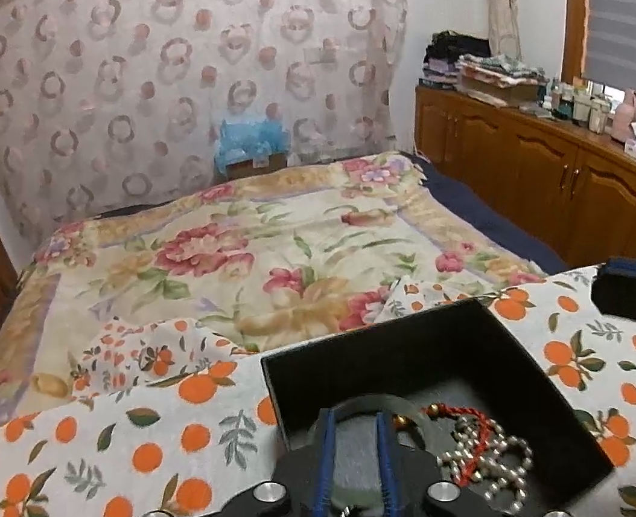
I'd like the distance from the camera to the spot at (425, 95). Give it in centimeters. Somewhere near 196.7 centimeters.
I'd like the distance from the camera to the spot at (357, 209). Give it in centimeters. Somewhere near 108.6 centimeters.
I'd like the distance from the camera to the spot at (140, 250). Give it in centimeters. Somewhere near 101.5 centimeters.
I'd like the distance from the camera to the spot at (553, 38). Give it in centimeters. Somewhere near 138.3 centimeters.
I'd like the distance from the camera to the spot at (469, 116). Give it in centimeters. Somewhere near 167.6 centimeters.
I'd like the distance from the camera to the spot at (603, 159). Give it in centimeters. Somewhere near 101.0 centimeters.
